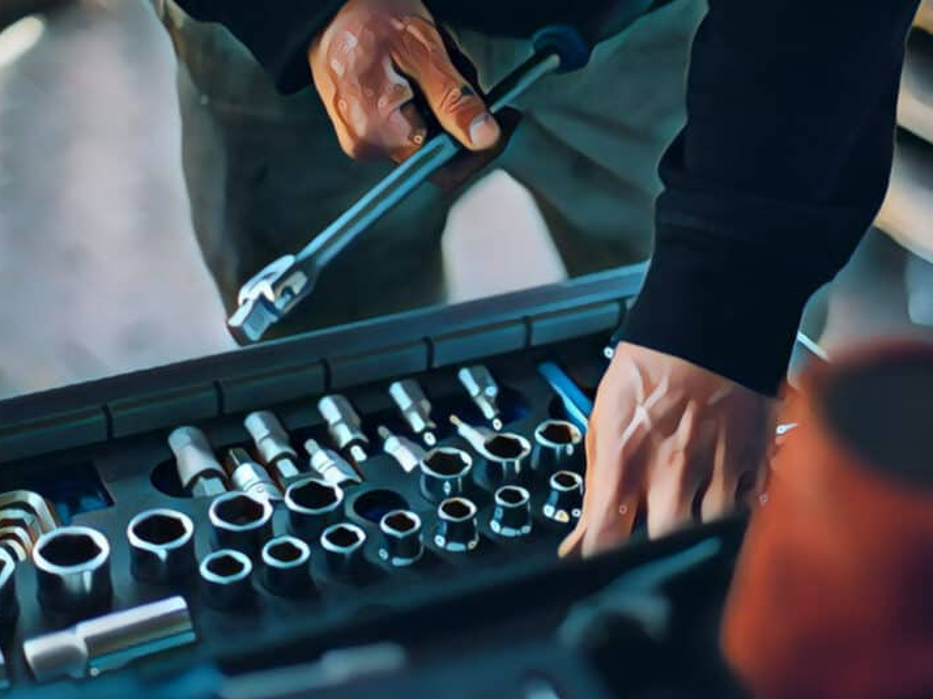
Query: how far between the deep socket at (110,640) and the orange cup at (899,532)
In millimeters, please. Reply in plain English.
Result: The 3D distance between the deep socket at (110,640) and the orange cup at (899,532) comes to 352 mm.
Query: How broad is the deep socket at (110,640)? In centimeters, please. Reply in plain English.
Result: The breadth of the deep socket at (110,640) is about 2.1 cm.
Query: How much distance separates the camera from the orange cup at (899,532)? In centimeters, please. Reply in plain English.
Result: Looking through the camera, the orange cup at (899,532) is about 54.3 cm away.
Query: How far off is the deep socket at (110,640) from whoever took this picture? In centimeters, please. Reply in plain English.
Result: The range from the camera to the deep socket at (110,640) is 75.8 cm.
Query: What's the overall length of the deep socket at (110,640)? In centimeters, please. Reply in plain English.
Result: The longest visible dimension of the deep socket at (110,640) is 6.6 cm.
